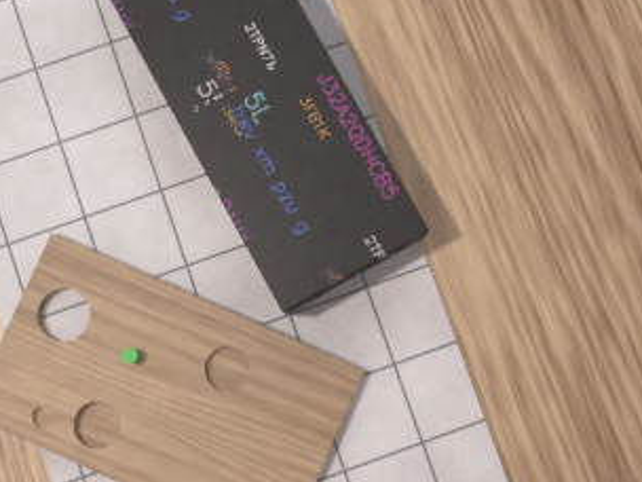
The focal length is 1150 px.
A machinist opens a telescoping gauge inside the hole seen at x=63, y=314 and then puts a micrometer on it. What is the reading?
31 mm
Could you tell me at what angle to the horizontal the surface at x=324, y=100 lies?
0 degrees
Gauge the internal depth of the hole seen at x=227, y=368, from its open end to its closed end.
6 mm
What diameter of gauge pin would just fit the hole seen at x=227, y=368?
27 mm
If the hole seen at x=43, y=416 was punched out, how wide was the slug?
13 mm
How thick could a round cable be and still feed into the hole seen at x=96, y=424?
27 mm
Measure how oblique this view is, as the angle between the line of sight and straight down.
6 degrees
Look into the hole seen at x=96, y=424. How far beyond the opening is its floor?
8 mm
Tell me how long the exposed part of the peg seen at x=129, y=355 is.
11 mm
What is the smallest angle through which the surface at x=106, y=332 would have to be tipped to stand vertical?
90 degrees
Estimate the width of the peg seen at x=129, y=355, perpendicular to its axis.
9 mm
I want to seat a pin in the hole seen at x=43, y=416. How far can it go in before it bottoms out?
5 mm
